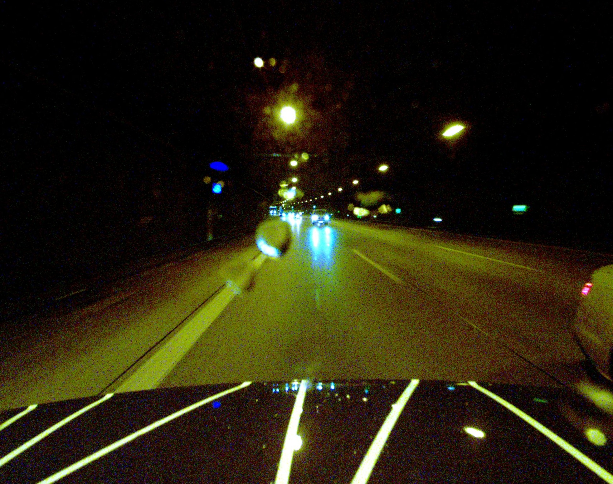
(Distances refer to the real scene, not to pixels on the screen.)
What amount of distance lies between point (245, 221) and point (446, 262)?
2252 cm

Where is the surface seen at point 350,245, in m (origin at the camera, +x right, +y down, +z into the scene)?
(2.07, 0.18, 15.61)

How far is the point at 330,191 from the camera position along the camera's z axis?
182 feet

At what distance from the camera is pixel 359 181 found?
3453 cm

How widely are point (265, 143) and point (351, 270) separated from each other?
366 inches

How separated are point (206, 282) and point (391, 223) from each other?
3042 cm

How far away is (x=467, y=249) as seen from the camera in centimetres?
1296

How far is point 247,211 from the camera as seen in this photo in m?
31.2

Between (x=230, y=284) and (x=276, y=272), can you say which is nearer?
(x=230, y=284)

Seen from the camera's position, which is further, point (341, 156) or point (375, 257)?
point (341, 156)

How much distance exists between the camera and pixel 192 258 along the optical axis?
12.5m

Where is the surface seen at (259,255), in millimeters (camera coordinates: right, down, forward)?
(-1896, 524, 13344)

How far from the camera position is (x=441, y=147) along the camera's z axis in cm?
1669

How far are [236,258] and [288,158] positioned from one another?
390 inches

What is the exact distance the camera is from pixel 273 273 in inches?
362

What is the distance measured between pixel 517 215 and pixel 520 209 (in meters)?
0.47

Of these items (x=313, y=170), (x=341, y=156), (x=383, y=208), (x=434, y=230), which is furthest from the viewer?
(x=383, y=208)

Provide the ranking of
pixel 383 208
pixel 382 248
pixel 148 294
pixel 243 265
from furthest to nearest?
pixel 383 208 > pixel 382 248 > pixel 243 265 > pixel 148 294

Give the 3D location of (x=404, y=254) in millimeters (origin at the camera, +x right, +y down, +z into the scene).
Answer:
(3615, 459, 12176)

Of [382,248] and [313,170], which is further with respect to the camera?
[313,170]

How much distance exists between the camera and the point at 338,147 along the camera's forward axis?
16.8m

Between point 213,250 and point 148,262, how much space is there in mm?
4455

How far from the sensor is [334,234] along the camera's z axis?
77.1 ft
